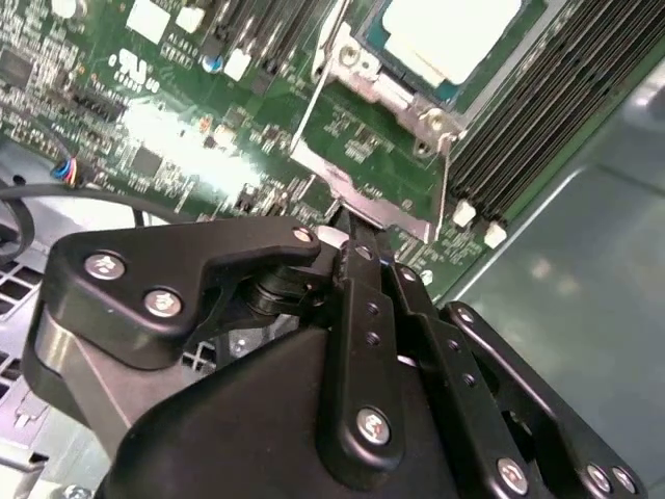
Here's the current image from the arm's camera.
camera depth of the spot at pixel [540, 295] = 17.5 centimeters
the spot at pixel [77, 171] depth from viewpoint = 16.8 centimeters
measured distance the spot at pixel [179, 386] to the spot at pixel [626, 274] = 15.4 centimeters
the spot at pixel [125, 254] to the spot at pixel [182, 382] straight line = 2.6 centimeters
the spot at pixel [125, 254] camera distance = 7.7 centimeters
further back: the spot at pixel [272, 180] or the spot at pixel [626, 274] = the spot at pixel [272, 180]
estimated 3D distance, the spot at pixel [540, 295] to the spot at pixel [77, 171] = 20.1 centimeters
